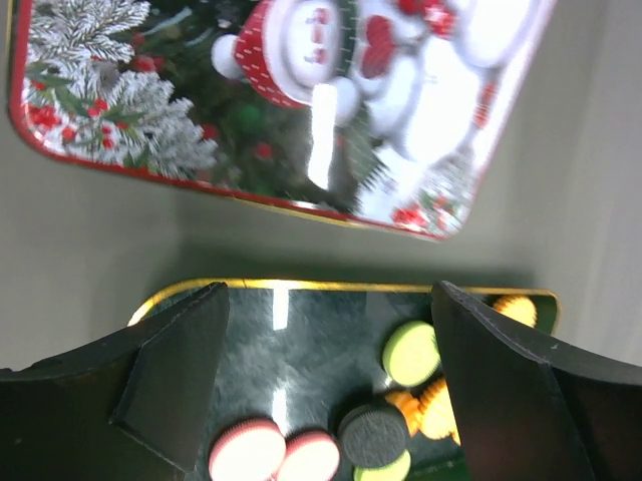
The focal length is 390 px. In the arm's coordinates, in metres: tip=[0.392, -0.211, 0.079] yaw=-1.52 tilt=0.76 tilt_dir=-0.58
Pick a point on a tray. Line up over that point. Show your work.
Tray: pixel (302, 355)
Where the gripper would land: (269, 248)
Gap right in the image: about 0.017 m
Gap up in the image: about -0.069 m
Image right, in the arm's axes = (cos(yaw), sin(yaw)) = (cos(-1.52), sin(-1.52)) = (0.051, -0.999)
Image up, in the arm's axes = (-sin(yaw), cos(yaw)) = (0.999, 0.051)
Move = gap right * image right + gap up * image up = 0.017 * (0.051, -0.999) + (-0.069) * (0.999, 0.051) = (-0.068, -0.021) m
Target = tip + move = (0.392, -0.211) + (-0.068, -0.021) = (0.324, -0.232) m
Distance to move = sqrt((-0.068)^2 + (-0.021)^2) = 0.071 m
Already lined up (within 0.02 m)? 0.071 >= 0.02, so no
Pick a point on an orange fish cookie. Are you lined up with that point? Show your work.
Orange fish cookie: pixel (402, 400)
Where the gripper would land: (269, 248)
Gap right in the image: about 0.089 m
Gap up in the image: about -0.124 m
Image right, in the arm's axes = (cos(yaw), sin(yaw)) = (cos(-1.52), sin(-1.52)) = (0.051, -0.999)
Image up, in the arm's axes = (-sin(yaw), cos(yaw)) = (0.999, 0.051)
Move = gap right * image right + gap up * image up = 0.089 * (0.051, -0.999) + (-0.124) * (0.999, 0.051) = (-0.119, -0.095) m
Target = tip + move = (0.392, -0.211) + (-0.119, -0.095) = (0.273, -0.306) m
Distance to move = sqrt((-0.119)^2 + (-0.095)^2) = 0.152 m
Lined up (within 0.02 m)? 0.152 >= 0.02, so no
